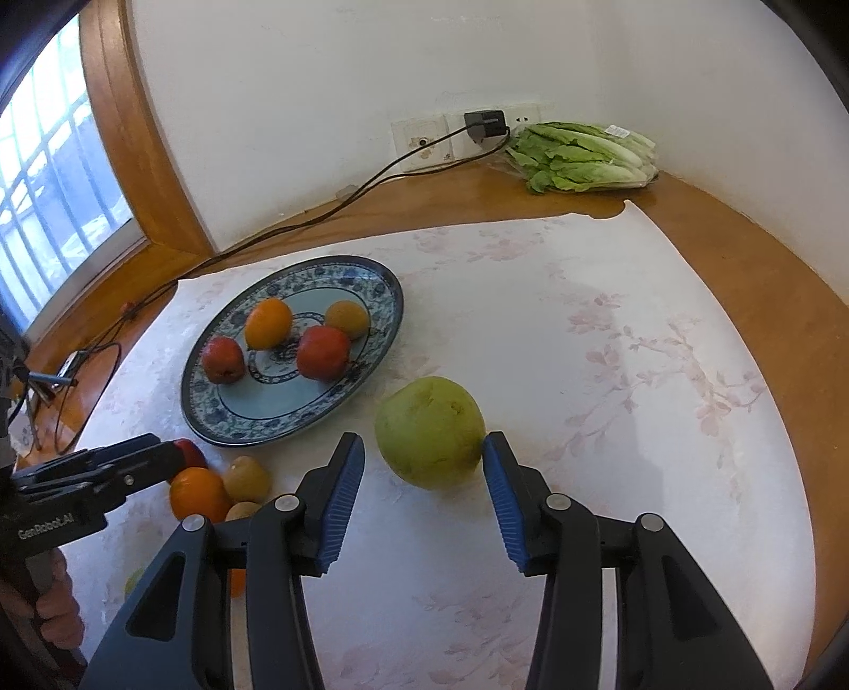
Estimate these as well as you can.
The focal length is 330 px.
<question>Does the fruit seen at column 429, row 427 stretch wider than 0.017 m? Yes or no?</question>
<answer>Yes</answer>
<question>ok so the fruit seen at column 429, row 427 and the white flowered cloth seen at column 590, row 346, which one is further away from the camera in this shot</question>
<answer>The white flowered cloth</answer>
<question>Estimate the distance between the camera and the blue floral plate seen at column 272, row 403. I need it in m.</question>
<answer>Approximately 0.183 m</answer>
